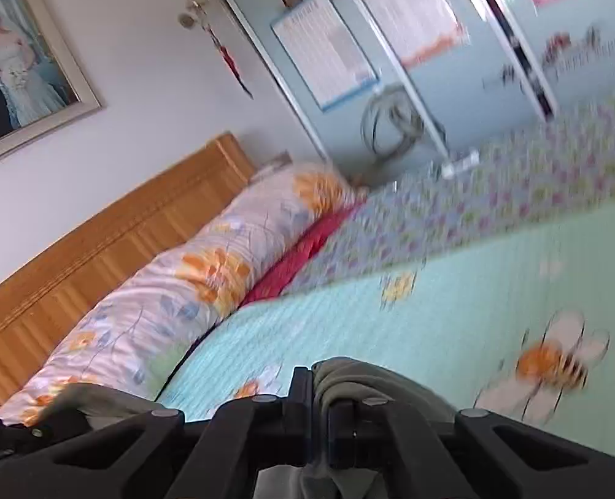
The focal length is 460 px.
The spot at pixel 61,259 is how far from the camera?
Options: 6.4 ft | 3.1 ft | 9.2 ft | 4.4 ft
4.4 ft
Camera-wise, the spot at pixel 198,253 or the spot at pixel 227,373, which is closer?
Options: the spot at pixel 227,373 | the spot at pixel 198,253
the spot at pixel 227,373
How far is the spot at pixel 328,251 to the spot at pixel 0,49?
Options: 5.1 ft | 7.8 ft | 11.9 ft | 3.4 ft
5.1 ft
